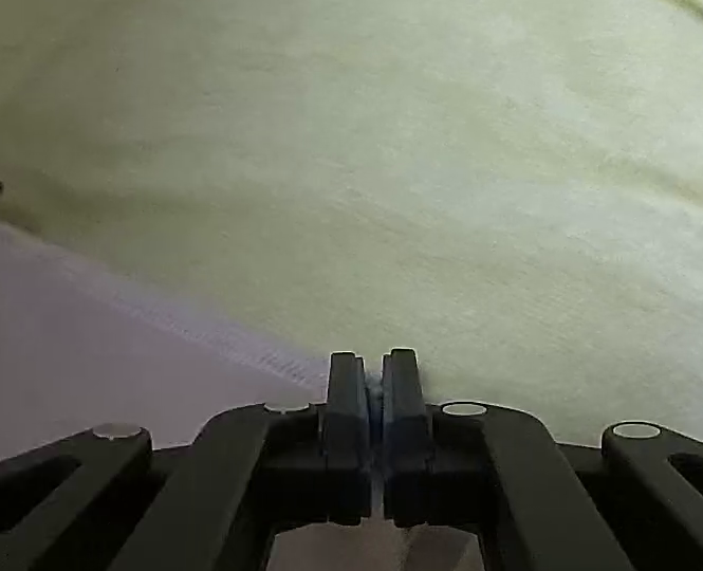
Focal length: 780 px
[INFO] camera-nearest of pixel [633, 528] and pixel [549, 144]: Pixel [633, 528]
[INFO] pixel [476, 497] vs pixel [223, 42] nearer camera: Pixel [476, 497]
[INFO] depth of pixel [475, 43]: 0.250 m
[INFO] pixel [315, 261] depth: 0.225 m
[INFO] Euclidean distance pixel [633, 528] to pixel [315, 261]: 0.155 m
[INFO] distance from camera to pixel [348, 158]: 0.241 m
